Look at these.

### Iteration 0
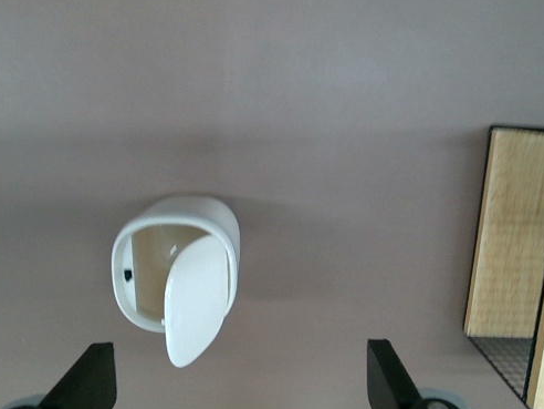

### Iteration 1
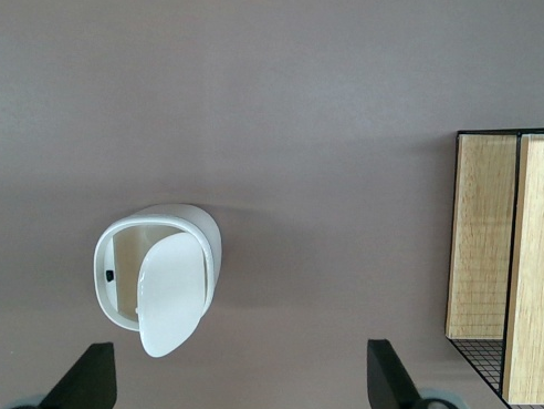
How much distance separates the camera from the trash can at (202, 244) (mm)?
472 mm
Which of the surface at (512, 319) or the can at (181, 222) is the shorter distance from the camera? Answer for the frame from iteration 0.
The can at (181, 222)
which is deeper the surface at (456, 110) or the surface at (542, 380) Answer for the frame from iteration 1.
The surface at (456, 110)
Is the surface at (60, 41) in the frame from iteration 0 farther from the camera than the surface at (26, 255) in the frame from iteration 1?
Nope
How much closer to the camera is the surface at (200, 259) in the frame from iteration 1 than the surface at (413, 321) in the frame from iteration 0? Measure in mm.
147 mm
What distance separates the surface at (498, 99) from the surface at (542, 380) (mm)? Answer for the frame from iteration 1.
354 mm
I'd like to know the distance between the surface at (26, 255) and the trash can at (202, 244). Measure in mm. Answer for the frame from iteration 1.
314 mm
